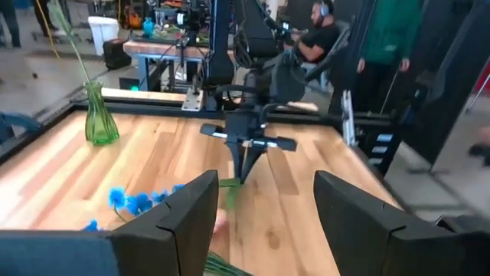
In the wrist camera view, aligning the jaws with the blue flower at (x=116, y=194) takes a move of 20.5 centimetres to the left and 14.6 centimetres down.
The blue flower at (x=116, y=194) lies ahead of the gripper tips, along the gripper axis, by 22.1 centimetres.
